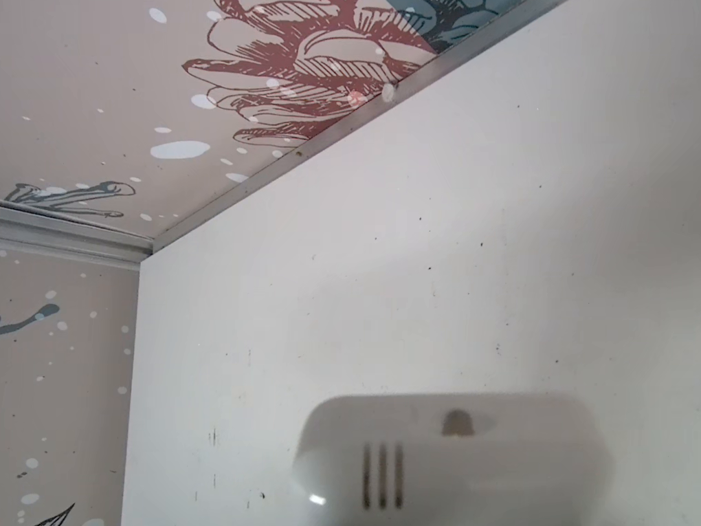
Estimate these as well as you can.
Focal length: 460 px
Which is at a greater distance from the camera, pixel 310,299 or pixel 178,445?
pixel 178,445

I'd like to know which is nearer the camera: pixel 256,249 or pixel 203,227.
pixel 256,249

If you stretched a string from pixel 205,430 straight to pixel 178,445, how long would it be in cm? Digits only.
6.3

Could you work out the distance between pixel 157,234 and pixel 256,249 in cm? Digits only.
31.2

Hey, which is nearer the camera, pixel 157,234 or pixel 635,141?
pixel 635,141

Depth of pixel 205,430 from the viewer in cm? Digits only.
48.3

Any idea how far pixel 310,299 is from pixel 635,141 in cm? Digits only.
25.7

